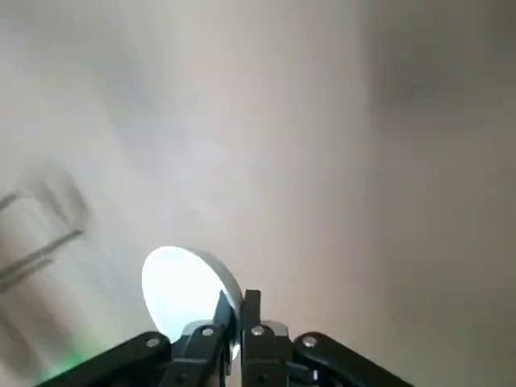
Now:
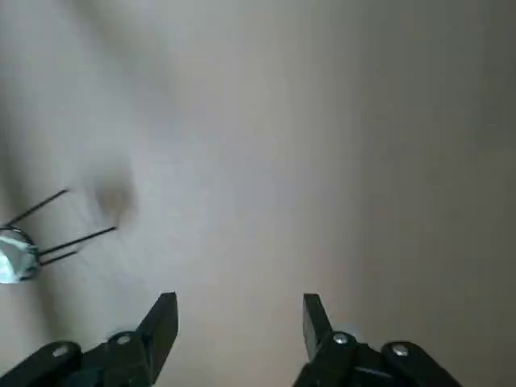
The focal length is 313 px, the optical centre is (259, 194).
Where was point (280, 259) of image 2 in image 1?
[266, 253]
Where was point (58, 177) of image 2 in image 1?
[1, 183]
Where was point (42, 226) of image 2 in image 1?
[7, 235]
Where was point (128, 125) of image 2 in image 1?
[48, 110]
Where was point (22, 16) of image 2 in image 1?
out of view
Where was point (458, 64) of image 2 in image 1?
out of view
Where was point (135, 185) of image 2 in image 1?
[81, 182]
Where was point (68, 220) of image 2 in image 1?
[30, 227]
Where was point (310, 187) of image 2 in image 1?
[287, 162]
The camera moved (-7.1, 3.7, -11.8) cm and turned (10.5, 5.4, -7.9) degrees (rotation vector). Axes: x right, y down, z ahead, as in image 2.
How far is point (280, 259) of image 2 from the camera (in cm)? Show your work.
In image 1: (266, 253)
Lens distortion: small
Corrected for the turn = (266, 253) rotated by (-10.5, -5.4, 7.9) degrees = (223, 314)
Parallax in x = 223 − 280 = -57 px
Pixels from centre = 223 − 259 = -36 px
Depth = (focal length × move right − pixels from centre × move ahead) ÷ parallax = (313 × (-7.1) − (-36) × (-11.8)) ÷ (-57) = (-2222.3 − 424.8) ÷ (-57) = -2647.1 ÷ (-57) = 46.4 cm
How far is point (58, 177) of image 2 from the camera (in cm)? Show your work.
In image 1: (1, 183)
Lens distortion: small
Corrected for the turn = (1, 183) rotated by (-10.5, -5.4, 7.9) degrees = (-52, 201)
Parallax in x = -52 − 58 = -110 px
Pixels from centre = -52 − 259 = -311 px
Depth = (focal length × move right − pixels from centre × move ahead) ÷ parallax = (313 × (-7.1) − (-311) × (-11.8)) ÷ (-110) = (-2222.3 − 3669.8) ÷ (-110) = -5892.1 ÷ (-110) = 53.6 cm
